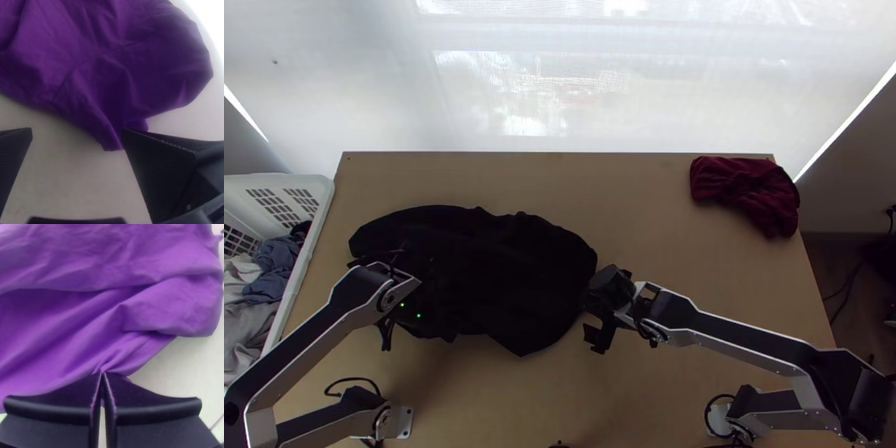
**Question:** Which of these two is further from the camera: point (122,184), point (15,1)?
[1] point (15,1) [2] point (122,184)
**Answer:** 2

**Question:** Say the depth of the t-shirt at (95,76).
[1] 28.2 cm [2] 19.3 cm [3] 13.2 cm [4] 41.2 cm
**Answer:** 3

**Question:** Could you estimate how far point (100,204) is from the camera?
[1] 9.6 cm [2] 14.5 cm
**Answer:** 2

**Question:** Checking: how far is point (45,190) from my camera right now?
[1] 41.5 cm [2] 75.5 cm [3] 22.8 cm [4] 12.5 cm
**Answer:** 4

